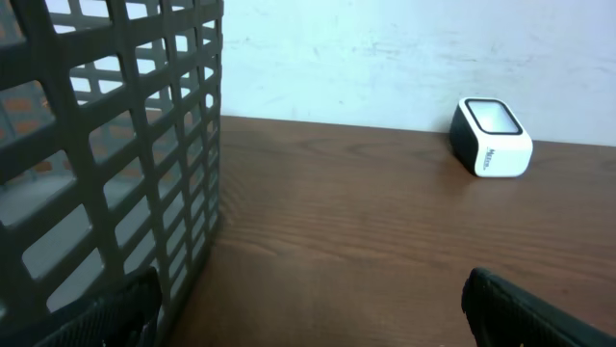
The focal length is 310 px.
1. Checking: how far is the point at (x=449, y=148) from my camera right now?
21.9 in
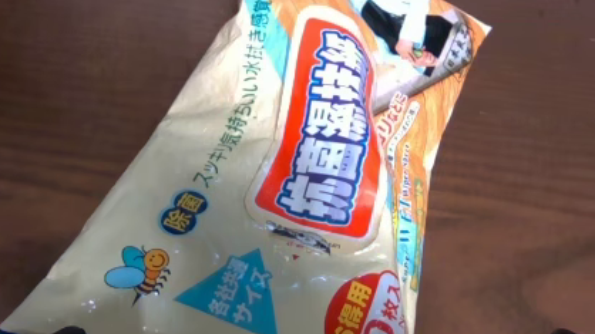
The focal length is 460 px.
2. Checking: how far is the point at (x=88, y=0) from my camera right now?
9.2 in
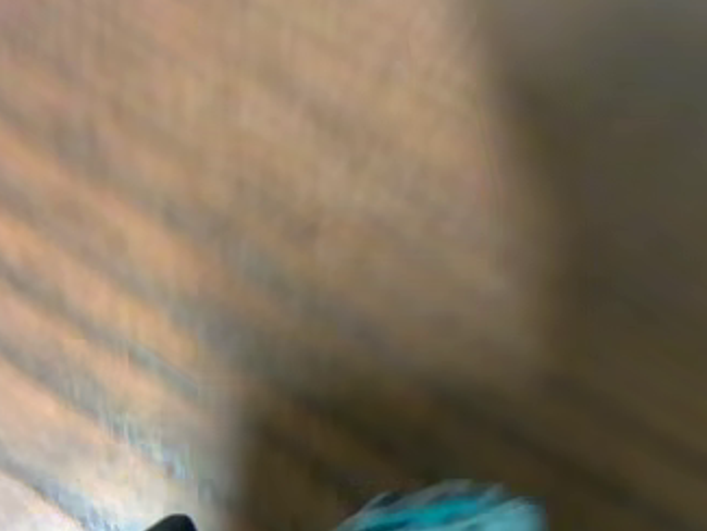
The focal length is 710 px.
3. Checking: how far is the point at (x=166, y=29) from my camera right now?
5.5 in
